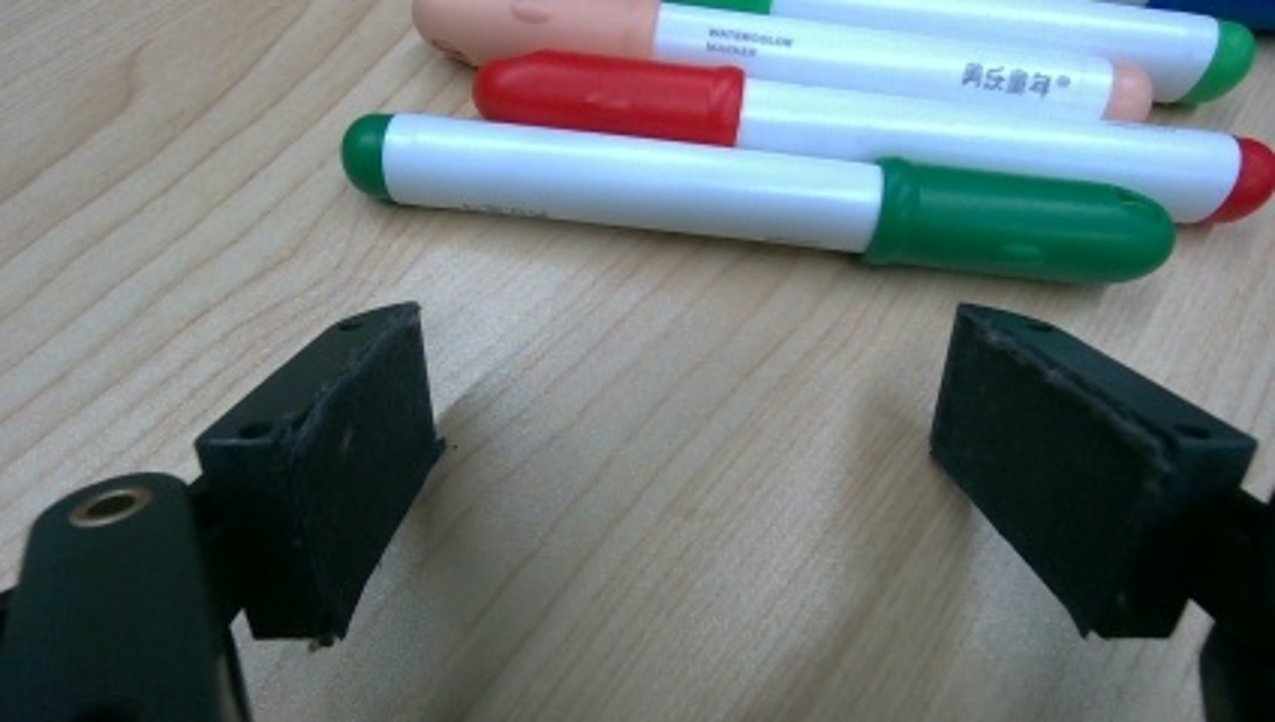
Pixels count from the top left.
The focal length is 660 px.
Looking through the camera, the green marker seen at (975,221) is about 10 cm away.
Lengthwise, the green marker seen at (975,221) comes in at around 13 cm.
The depth of the red marker seen at (1201,172) is 11 cm.
From the green marker seen at (975,221) to the red marker seen at (1201,172) it is 4 cm.
